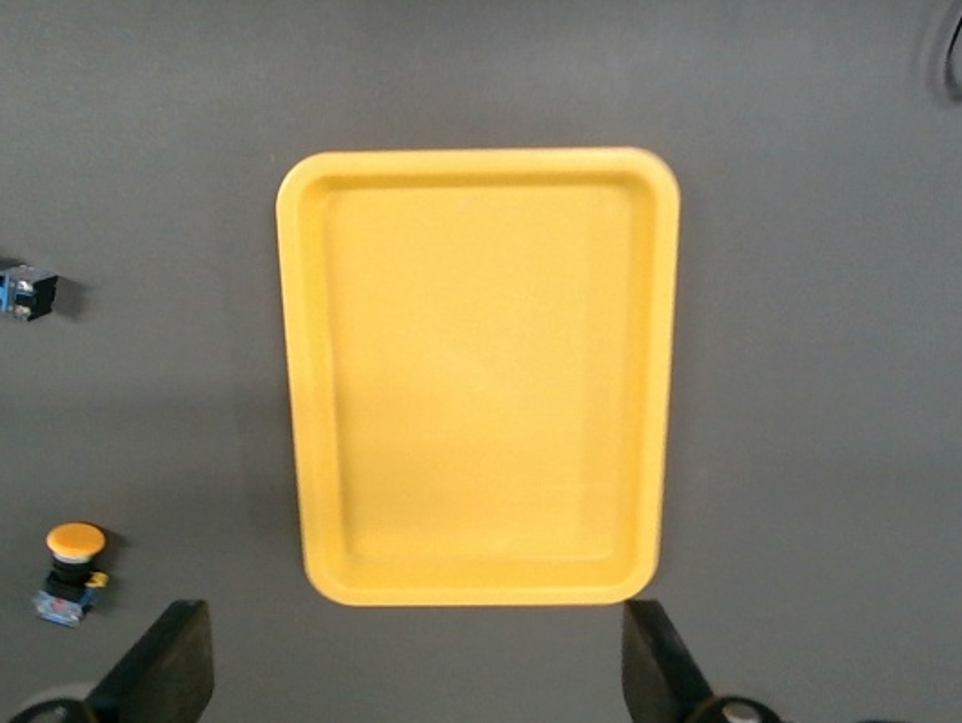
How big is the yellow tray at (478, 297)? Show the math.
Actual size ~ 33.2 cm
Opposite edges: (478, 151), (478, 604)
Apparent size = 604 - 151 = 453 px
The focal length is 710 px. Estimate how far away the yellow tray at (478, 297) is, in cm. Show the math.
Depth = focal length * actual size / apparent size = 710 * 33.2 / 453 = 52.0 cm
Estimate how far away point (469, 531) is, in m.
0.556
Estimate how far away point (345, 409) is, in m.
0.529
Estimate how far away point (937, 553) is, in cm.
55.4
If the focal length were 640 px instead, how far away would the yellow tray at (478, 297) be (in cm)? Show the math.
Depth = focal length * actual size / apparent size = 640 * 33.2 / 453 = 46.9 cm
